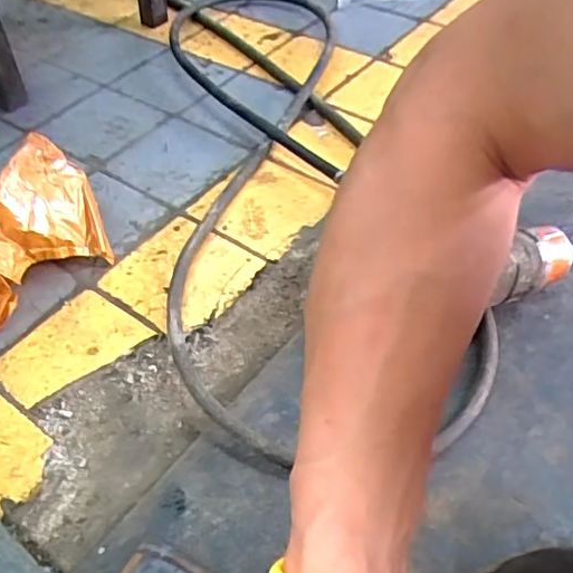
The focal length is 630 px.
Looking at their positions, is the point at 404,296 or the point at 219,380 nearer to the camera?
the point at 404,296

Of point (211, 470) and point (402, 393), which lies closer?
point (402, 393)

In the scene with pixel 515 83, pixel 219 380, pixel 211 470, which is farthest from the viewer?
pixel 219 380

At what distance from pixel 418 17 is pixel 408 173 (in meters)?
0.974

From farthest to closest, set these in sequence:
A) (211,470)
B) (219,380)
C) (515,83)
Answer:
(219,380)
(211,470)
(515,83)

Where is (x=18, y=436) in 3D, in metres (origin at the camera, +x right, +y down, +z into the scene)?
(-0.256, 0.143, 0.579)

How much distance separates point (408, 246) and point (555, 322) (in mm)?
472

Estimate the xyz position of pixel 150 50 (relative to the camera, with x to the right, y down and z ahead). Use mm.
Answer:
(-229, -394, 1065)

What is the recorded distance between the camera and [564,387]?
62.7cm

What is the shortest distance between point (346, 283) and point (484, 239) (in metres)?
0.066

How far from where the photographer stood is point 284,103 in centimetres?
92.3

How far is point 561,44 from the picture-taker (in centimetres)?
22.5

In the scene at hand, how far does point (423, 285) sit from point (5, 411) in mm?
479

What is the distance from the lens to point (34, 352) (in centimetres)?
64.6

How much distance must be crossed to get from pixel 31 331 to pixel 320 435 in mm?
502

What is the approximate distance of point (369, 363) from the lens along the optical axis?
0.893 feet

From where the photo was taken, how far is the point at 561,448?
0.584m

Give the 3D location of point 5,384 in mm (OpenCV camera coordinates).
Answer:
(-287, 100, 621)

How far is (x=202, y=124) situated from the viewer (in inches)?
36.64

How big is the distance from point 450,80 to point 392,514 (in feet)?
0.614

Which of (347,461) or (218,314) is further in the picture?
(218,314)

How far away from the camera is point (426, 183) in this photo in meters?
0.276

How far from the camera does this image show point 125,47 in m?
1.090
